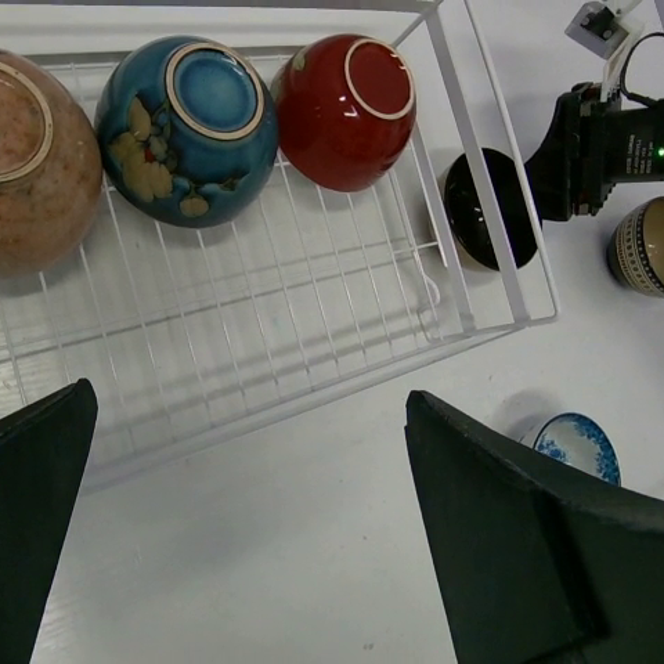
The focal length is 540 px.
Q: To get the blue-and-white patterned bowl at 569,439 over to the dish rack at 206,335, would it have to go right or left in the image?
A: Left.
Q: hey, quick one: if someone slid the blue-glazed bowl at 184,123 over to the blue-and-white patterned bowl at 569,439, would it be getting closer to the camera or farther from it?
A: Farther.
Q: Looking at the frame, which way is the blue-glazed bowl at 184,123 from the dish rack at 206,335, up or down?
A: Up.
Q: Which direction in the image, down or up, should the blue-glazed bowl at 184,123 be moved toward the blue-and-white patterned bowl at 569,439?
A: Down.
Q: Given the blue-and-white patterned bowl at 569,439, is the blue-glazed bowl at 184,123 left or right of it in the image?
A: Left.
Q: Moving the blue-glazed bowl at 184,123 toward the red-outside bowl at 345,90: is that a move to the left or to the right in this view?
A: Right.
